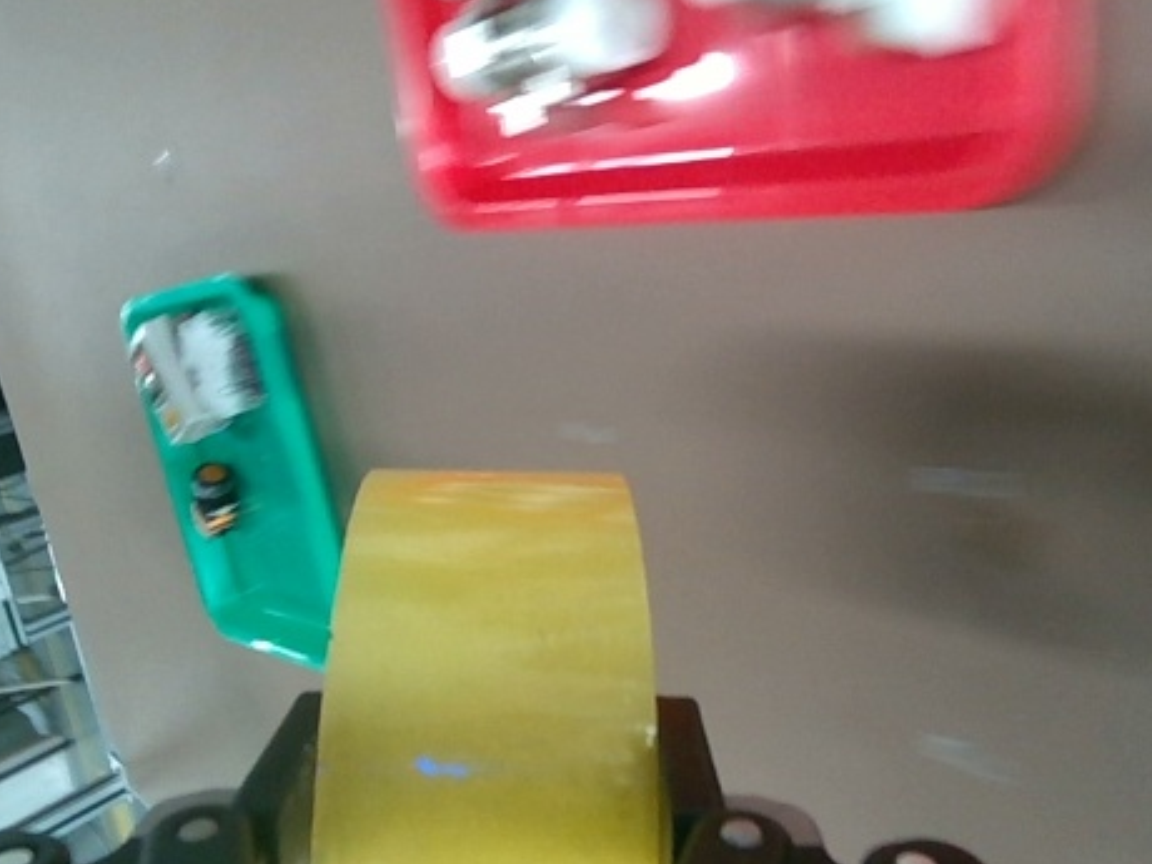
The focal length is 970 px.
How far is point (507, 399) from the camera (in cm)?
57.6
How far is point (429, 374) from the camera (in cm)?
62.6
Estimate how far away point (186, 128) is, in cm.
75.9
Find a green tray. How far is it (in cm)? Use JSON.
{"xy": [269, 574], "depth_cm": 87.9}
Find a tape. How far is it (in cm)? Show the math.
Location: (492, 820)
Edges: (321, 732), (654, 732)
Size in the image = 654 − 321 = 333 px
Real size ≈ 4.9 cm
Depth = focal length × real size ÷ size in the image = 970 × 4.9 ÷ 333 = 14.3 cm
